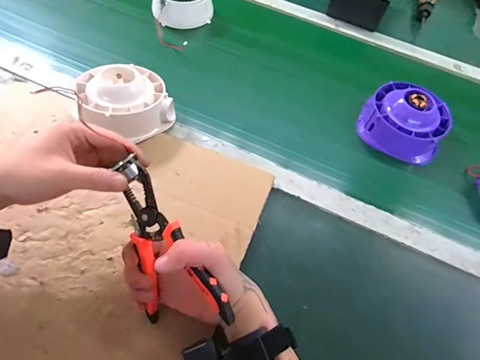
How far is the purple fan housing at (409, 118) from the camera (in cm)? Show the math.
Edges: (366, 100), (440, 141)
True span parallel to the image plane ≈ 14.3 cm
Span in the image = √((440 − 366)² + (141 − 100)²) = 85 px
Focal length ≈ 330 px
Distance = focal length × true span ÷ span in the image = 330 × 14.3 ÷ 85 = 55.5 cm
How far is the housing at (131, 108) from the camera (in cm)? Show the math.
Edges: (81, 104), (174, 105)
True span parallel to the image plane ≈ 14.0 cm
Span in the image = √((174 − 81)² + (105 − 104)²) = 93 px
Distance = focal length × true span ÷ span in the image = 330 × 14.0 ÷ 93 = 49.7 cm
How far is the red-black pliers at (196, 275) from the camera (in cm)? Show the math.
Edges: (137, 168), (234, 320)
True span parallel to the image plane ≈ 18.0 cm
Span in the image = √((234 − 137)² + (320 − 168)²) = 180 px
Distance = focal length × true span ÷ span in the image = 330 × 18.0 ÷ 180 = 33.0 cm
